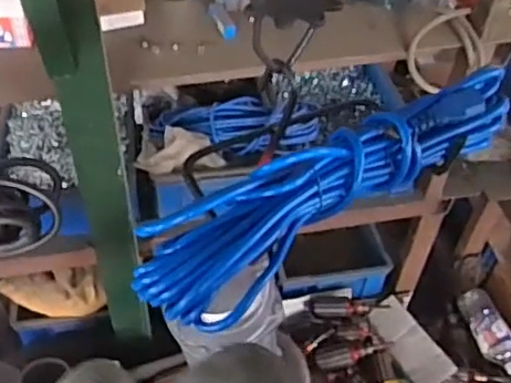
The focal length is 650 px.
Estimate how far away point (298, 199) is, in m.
0.484
